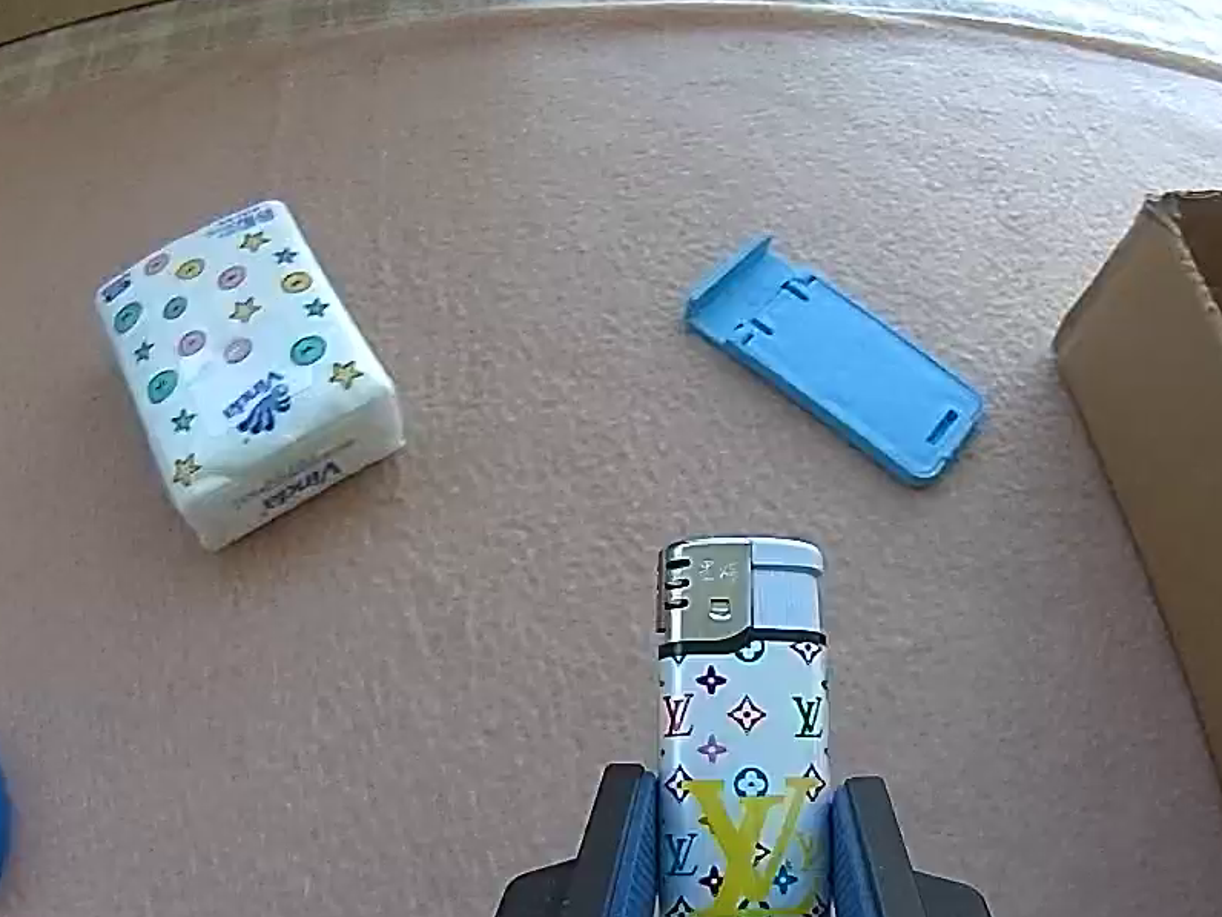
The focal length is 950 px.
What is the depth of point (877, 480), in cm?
23.1
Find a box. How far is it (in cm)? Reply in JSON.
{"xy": [1185, 424], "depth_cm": 20.6}
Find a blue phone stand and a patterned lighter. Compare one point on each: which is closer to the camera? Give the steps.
Blue phone stand: at (832, 378), depth: about 23.5 cm
Patterned lighter: at (743, 824), depth: about 11.4 cm
Depths: 11.4 < 23.5
Closer to the camera: patterned lighter
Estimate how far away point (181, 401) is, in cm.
17.4
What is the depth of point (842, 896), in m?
0.103
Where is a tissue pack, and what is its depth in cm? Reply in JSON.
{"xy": [249, 370], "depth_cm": 18.0}
